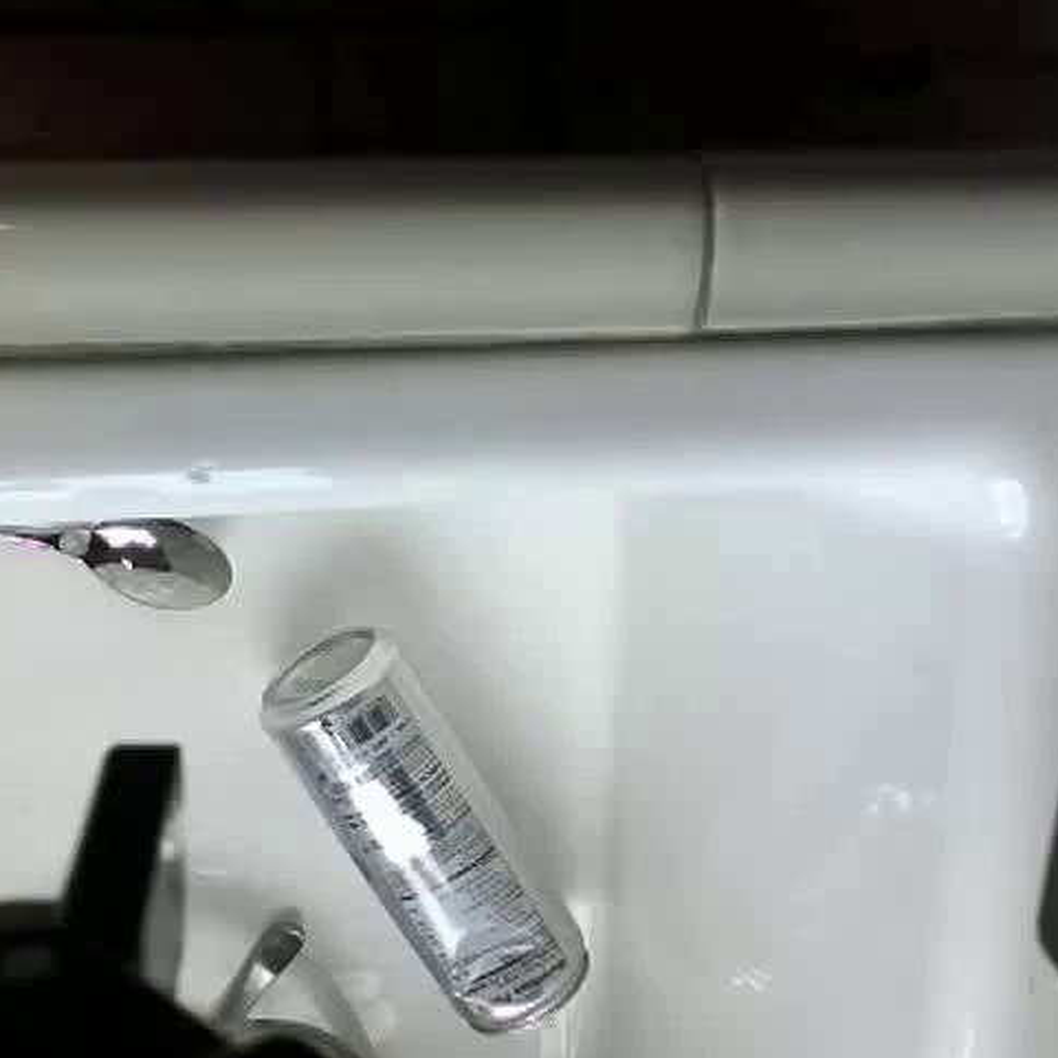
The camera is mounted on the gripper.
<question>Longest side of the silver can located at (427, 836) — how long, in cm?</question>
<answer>15.7 centimeters</answer>
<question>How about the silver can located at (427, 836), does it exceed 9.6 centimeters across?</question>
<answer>Nope</answer>
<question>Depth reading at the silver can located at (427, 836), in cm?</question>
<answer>52.9 centimeters</answer>
